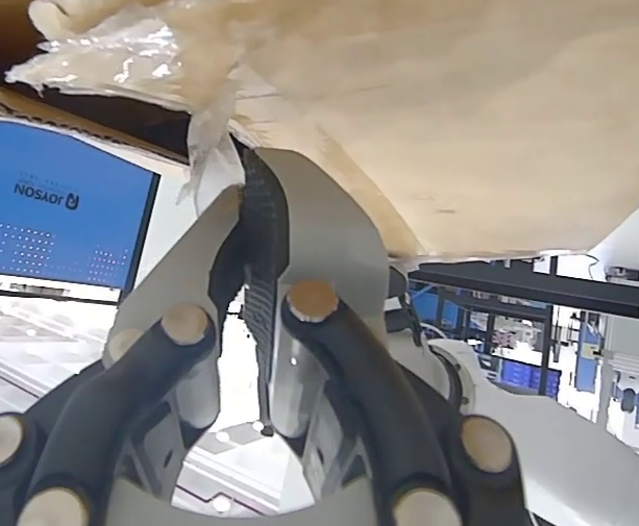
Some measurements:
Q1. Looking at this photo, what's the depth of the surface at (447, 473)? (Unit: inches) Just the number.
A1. 2.7

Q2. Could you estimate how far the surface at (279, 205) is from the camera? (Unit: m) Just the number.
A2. 0.107

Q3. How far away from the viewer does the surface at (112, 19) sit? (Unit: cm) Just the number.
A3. 8.1

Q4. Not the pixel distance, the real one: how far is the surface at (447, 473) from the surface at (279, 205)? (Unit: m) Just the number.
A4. 0.058

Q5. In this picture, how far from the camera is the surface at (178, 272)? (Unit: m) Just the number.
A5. 0.099

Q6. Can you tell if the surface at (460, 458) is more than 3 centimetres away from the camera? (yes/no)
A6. Yes

